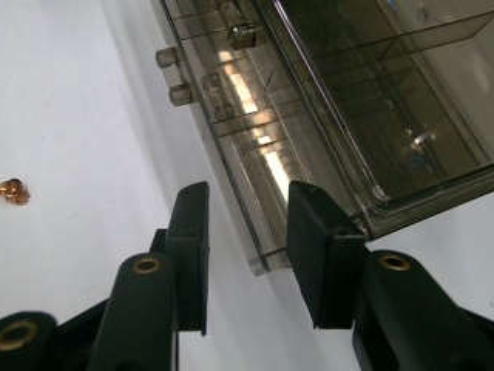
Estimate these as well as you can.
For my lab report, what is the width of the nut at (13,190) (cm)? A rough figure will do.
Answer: roughly 2 cm
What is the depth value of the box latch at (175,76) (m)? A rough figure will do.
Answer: roughly 0.18 m
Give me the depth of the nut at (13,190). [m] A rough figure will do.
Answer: roughly 0.20 m
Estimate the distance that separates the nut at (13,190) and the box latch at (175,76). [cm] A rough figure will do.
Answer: roughly 12 cm
